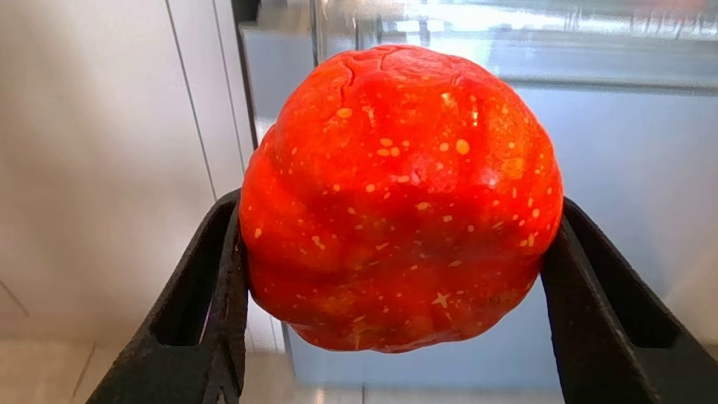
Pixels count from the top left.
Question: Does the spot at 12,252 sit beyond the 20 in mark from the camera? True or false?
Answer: true

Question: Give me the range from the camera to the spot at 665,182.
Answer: 60.5 cm

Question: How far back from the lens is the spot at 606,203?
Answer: 62.7 cm

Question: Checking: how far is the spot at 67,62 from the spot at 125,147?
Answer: 12.8 cm

